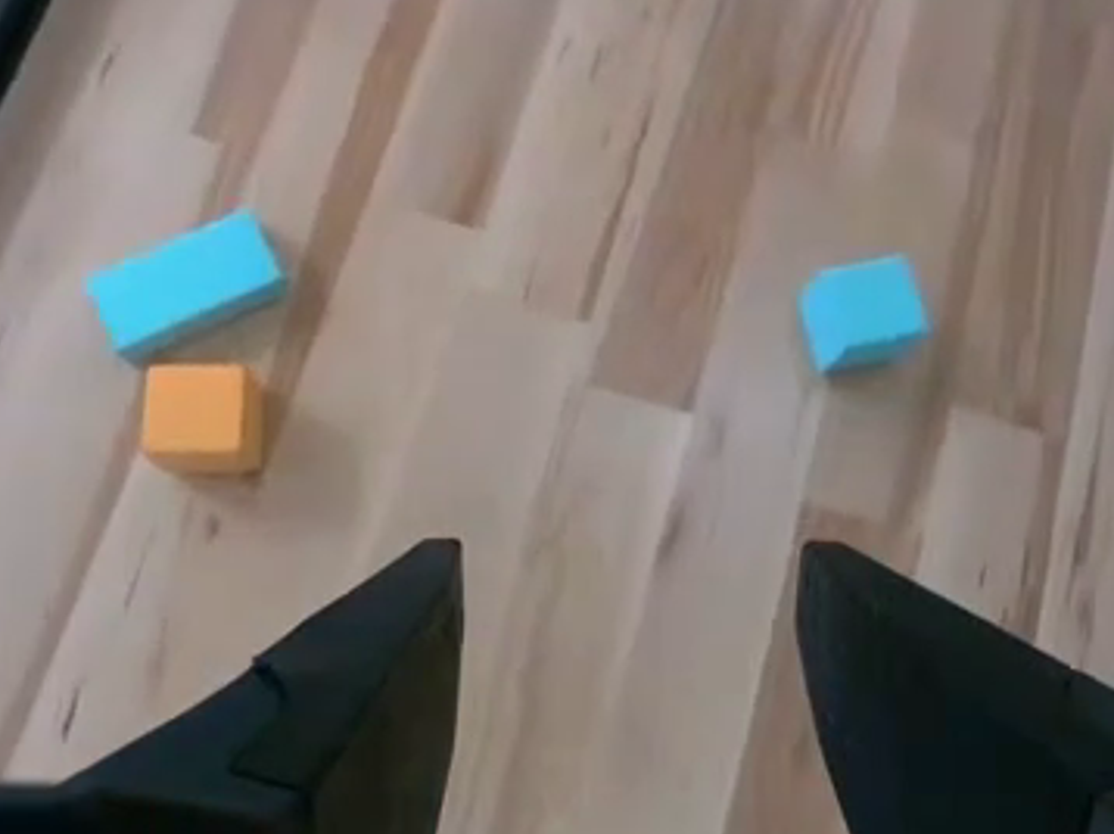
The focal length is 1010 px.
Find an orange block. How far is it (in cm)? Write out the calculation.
Position in the image: (206, 396)
Edges: (144, 418), (259, 418)
Size in the image = 259 - 144 = 115 px
True size ≈ 3.5 cm
Depth = focal length × true size / size in the image = 1010 × 3.5 / 115 = 30.7 cm
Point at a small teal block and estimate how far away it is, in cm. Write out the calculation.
Position in the image: (206, 278)
Edges: (106, 323), (270, 248)
Size in the image = √((270 - 106)² + (323 - 248)²) = 180 px
True size ≈ 6.0 cm
Depth = focal length × true size / size in the image = 1010 × 6.0 / 180 = 33.7 cm
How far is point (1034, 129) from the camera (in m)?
0.391
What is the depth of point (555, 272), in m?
0.367
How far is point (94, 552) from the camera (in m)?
0.334
